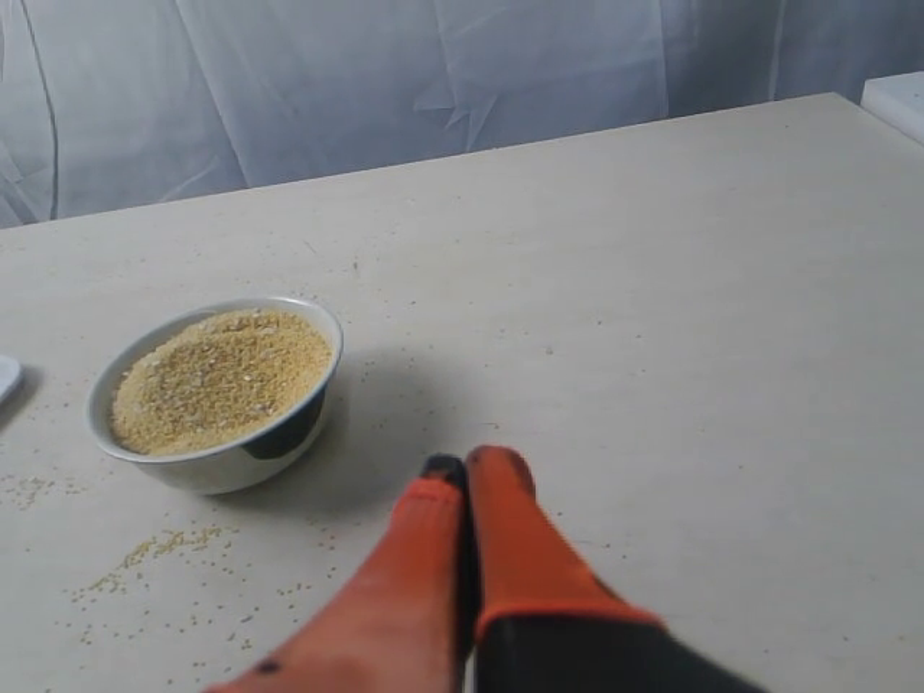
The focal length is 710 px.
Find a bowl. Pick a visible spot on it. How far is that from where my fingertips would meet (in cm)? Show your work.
Where the fingertips would meet: pixel (469, 516), depth: about 12.0 cm
Bowl: pixel (241, 462), depth: about 31.8 cm
Ahead = object depth - fingertip depth = 31.8 - 12.0 = 19.8 cm
Right of the fingertips: about -9.9 cm
Down from the fingertips: about 3.1 cm
Distance = sqrt(ahead^2 + right^2 + down^2) = sqrt(19.8^2 + (-9.9)^2 + 3.1^2) = 22.4 cm
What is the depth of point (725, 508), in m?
0.312
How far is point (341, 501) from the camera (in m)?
0.345
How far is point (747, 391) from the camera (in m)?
0.366
